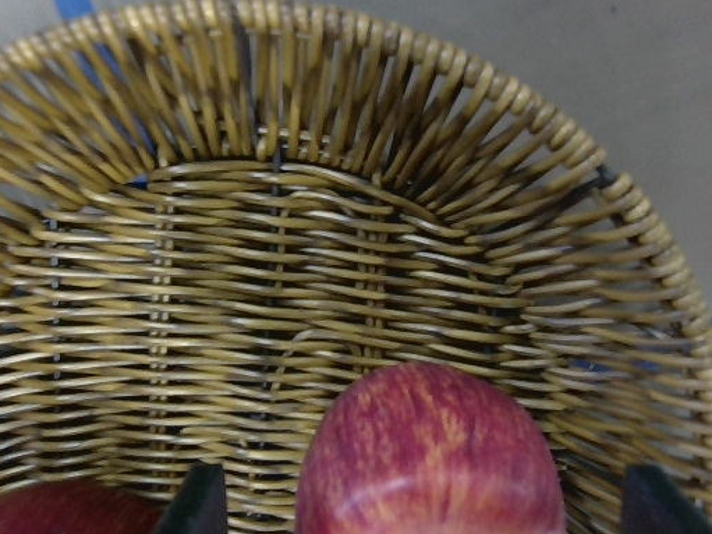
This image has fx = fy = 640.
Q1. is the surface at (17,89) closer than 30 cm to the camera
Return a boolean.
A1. true

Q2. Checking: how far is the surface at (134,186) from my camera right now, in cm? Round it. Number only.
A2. 18

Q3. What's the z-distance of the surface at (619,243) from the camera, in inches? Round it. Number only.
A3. 6

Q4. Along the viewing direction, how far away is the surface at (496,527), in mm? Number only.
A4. 125

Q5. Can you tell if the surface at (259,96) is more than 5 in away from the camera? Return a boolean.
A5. true

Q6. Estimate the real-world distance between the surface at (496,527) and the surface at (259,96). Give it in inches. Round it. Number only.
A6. 4

